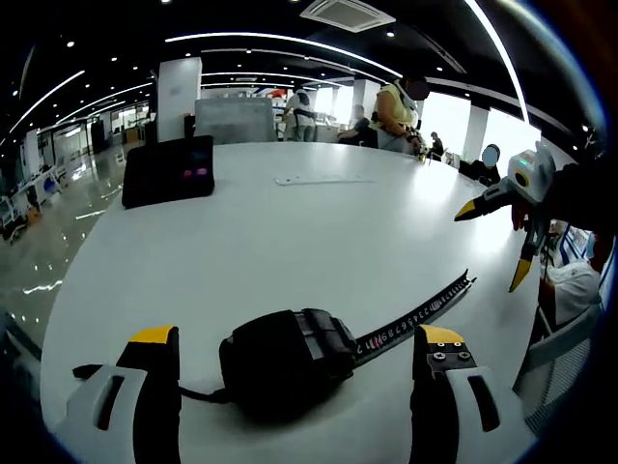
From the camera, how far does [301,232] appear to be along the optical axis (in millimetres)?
324

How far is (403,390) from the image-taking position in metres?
0.134

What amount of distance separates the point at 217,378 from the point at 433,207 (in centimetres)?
61.0

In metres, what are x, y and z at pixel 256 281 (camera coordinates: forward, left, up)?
(0.229, 0.056, -0.053)

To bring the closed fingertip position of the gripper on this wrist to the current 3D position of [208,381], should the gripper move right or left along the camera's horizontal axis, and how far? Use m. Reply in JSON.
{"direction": "left", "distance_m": 0.084}

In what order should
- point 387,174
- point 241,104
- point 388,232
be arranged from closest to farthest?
point 388,232
point 387,174
point 241,104

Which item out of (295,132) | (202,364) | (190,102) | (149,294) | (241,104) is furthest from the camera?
(190,102)

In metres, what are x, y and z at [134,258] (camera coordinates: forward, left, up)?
(0.223, 0.250, -0.033)

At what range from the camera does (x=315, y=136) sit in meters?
2.862

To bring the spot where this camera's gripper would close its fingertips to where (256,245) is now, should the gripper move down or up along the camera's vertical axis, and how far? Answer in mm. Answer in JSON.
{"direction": "up", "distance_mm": 46}

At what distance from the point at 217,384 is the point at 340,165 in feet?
2.350

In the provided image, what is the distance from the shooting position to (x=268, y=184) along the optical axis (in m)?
0.482

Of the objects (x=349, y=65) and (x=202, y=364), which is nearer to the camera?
(x=202, y=364)

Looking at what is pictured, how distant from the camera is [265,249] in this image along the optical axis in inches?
10.93

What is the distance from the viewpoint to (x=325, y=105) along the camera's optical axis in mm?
5838

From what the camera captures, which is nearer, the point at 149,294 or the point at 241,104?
the point at 149,294

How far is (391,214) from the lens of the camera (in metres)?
0.419

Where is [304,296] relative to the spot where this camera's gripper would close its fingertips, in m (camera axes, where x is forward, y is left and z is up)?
(0.104, 0.004, -0.008)

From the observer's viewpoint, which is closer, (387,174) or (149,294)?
(149,294)

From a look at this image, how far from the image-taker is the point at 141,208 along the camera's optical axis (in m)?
0.340

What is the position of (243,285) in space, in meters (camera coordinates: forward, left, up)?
(0.222, 0.069, -0.056)

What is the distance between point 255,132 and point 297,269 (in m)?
1.051

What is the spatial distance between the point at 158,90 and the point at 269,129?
476.9 cm

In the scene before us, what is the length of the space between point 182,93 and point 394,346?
5760mm

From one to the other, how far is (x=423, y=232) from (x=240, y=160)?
0.595m

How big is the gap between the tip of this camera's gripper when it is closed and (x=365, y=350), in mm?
84

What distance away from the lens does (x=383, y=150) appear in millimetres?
1289
